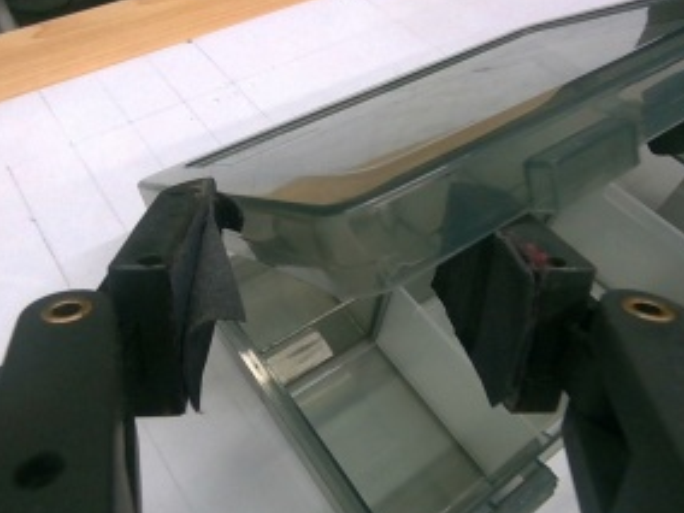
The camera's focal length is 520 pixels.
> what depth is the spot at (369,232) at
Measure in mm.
Approximately 87 mm
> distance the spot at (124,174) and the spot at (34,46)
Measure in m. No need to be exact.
Approximately 0.16 m
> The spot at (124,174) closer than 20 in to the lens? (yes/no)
Yes
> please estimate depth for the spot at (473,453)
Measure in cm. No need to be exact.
Approximately 17 cm
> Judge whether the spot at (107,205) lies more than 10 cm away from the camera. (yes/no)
Yes
